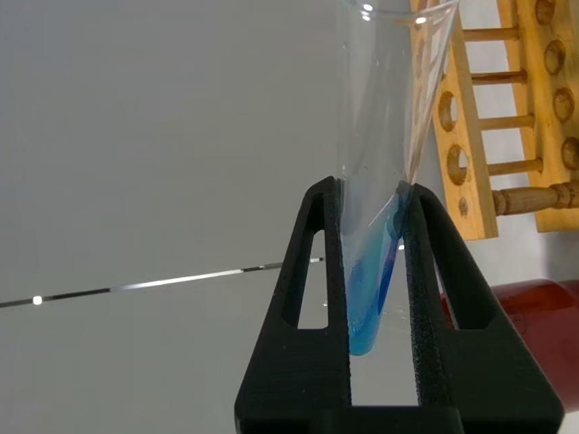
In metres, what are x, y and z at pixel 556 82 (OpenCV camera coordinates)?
(0.159, -0.080, 0.245)

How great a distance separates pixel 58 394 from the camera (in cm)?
42.1

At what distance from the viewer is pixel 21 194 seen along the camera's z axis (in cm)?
41.9

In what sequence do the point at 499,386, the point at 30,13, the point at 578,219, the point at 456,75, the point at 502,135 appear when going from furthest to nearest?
the point at 30,13
the point at 502,135
the point at 578,219
the point at 456,75
the point at 499,386

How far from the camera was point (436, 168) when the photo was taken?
1.483ft

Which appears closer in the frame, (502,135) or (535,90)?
(535,90)

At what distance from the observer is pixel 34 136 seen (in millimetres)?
420

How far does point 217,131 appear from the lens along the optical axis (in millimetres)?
439

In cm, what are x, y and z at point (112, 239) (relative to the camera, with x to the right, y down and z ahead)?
(-16.4, 2.1, 42.9)

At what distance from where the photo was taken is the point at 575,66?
8.99 inches

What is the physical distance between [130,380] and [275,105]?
299 mm

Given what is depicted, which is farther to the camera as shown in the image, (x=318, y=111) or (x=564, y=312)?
(x=318, y=111)

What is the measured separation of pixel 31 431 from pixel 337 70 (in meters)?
0.446

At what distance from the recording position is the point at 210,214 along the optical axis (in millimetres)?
438

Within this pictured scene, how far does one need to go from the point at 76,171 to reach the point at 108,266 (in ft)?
0.305

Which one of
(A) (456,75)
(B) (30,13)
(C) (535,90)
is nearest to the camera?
(A) (456,75)

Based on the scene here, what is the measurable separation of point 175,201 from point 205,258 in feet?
0.205

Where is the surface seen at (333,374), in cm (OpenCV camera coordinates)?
(0.8, 2.6, 7.4)

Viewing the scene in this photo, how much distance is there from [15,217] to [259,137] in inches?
9.15

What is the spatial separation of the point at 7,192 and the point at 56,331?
0.134 metres

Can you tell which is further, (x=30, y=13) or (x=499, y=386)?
(x=30, y=13)

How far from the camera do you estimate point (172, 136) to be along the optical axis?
0.434 m

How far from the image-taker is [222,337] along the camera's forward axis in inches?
17.06
